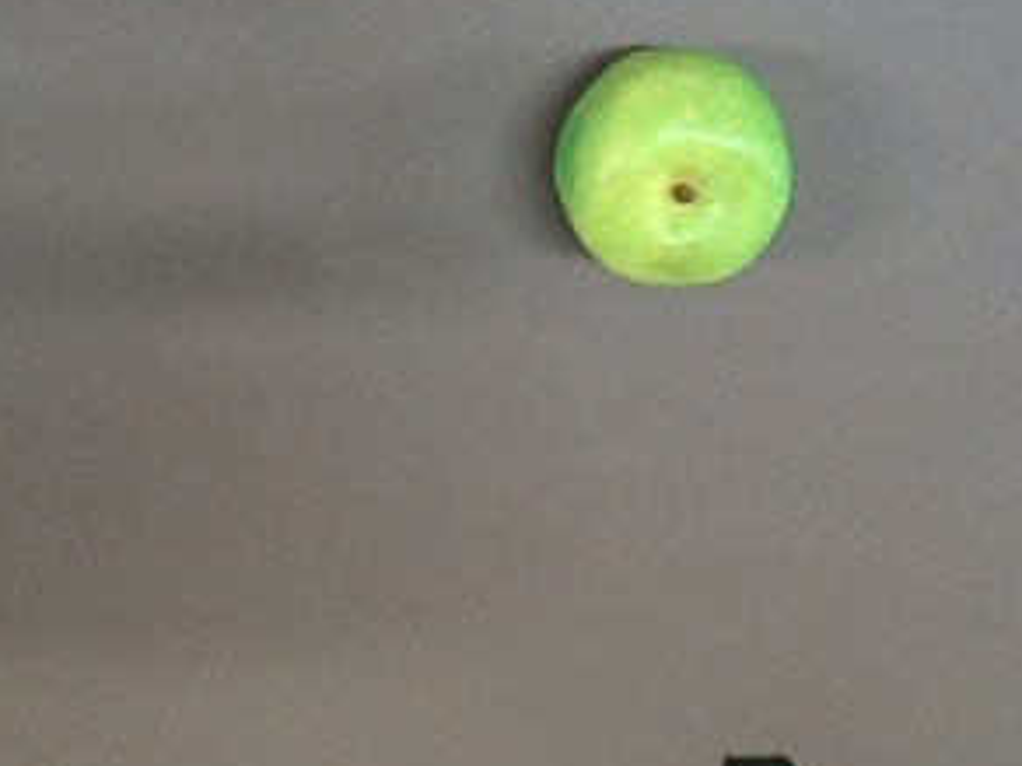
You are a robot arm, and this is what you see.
Q1. Viewed in portrait after an anticlockwise quarter-turn, does the apple lie toward the bottom or top?
[A] bottom
[B] top
A1. B

Q2. Would shoving the apple leftward bring it closer to the middle of the picture?
[A] yes
[B] no
A2. A

